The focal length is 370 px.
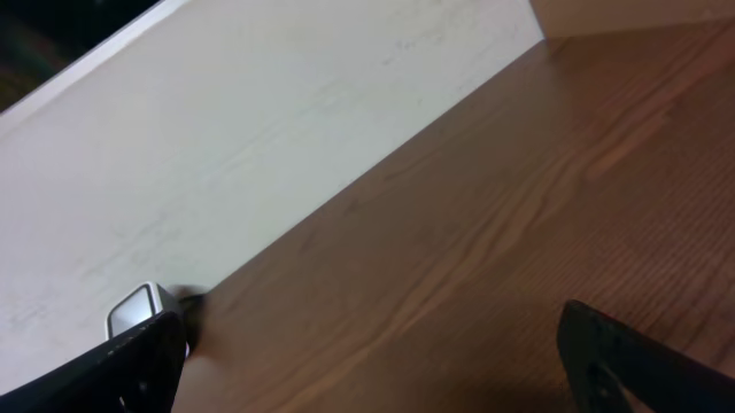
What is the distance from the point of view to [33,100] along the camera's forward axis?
487mm

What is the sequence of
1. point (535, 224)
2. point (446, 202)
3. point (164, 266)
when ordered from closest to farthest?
1. point (535, 224)
2. point (446, 202)
3. point (164, 266)

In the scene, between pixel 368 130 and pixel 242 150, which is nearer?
pixel 242 150

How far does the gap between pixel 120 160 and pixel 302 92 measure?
0.923 feet

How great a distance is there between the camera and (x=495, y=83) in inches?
24.45

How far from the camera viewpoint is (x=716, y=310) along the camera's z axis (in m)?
0.209

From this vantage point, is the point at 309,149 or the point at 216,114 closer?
the point at 216,114

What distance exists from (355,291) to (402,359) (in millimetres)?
113

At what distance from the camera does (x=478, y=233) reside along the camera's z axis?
0.366 m

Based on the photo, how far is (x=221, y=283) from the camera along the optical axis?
617 millimetres

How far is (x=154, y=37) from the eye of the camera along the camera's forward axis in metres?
0.500

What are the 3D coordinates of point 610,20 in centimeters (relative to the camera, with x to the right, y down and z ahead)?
(35.2, -26.4, 52.6)

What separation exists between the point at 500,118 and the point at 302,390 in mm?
419

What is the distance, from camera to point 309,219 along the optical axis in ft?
2.008

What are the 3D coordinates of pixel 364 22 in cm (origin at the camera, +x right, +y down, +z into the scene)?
(0.1, -27.9, 56.6)

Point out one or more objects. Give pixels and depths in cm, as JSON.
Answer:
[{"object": "scanner", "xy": [140, 310], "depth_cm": 51.0}, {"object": "pale wall", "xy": [230, 149], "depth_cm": 56.8}]

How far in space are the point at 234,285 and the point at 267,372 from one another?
0.229 metres

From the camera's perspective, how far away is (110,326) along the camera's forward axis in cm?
51.0
